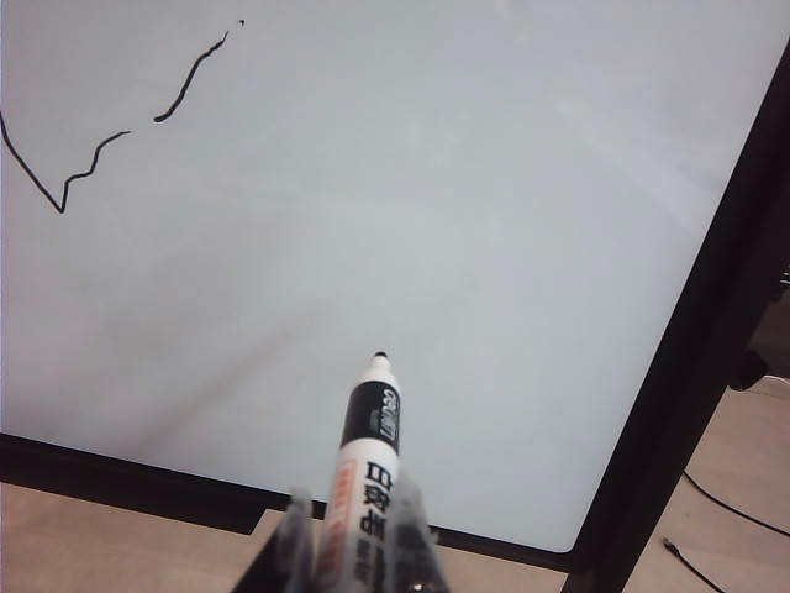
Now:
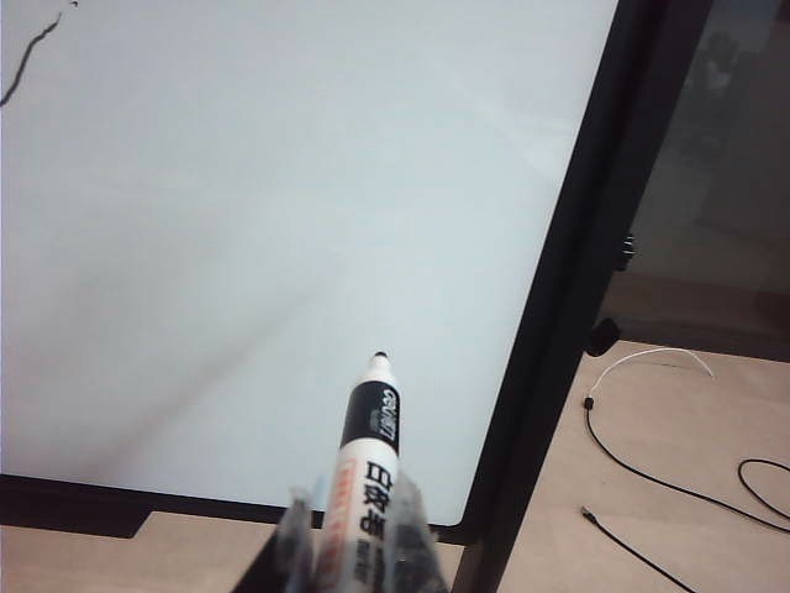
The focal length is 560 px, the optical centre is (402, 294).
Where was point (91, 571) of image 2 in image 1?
[176, 553]
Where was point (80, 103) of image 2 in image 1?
[239, 118]
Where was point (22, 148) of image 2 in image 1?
[181, 159]
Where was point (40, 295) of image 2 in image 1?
[184, 297]
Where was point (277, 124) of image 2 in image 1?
[422, 141]
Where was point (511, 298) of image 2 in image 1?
[648, 324]
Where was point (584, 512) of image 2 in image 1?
[666, 543]
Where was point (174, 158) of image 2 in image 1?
[321, 173]
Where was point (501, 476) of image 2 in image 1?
[619, 508]
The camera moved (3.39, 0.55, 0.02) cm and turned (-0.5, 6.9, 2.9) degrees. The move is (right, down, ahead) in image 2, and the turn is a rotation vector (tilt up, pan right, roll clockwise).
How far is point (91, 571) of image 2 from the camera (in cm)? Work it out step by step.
Same point in image 1: (176, 553)
Lens distortion: small
Without the rotation = (176, 553) rotated by (0.5, -6.9, -2.9) degrees = (109, 575)
Shift in x = 109 - 91 = 18 px
Pixels from centre = 109 - 402 = -293 px
Depth = (focal length * move right - pixels from centre * move ahead) / shift = (560 * 3.39 - (-293) * 0.02) / 18 = (1898.4 - (-5.86)) / 18 = 1904.26 / 18 = 105.8 cm
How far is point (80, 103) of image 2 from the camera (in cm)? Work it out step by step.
Same point in image 1: (239, 118)
Lens distortion: small
Without the rotation = (239, 118) rotated by (0.5, -6.9, -2.9) degrees = (153, 115)
Shift in x = 153 - 80 = 73 px
Pixels from centre = 153 - 402 = -249 px
Depth = (focal length * move right - pixels from centre * move ahead) / shift = (560 * 3.39 - (-249) * 0.02) / 73 = (1898.4 - (-4.98)) / 73 = 1903.38 / 73 = 26.1 cm
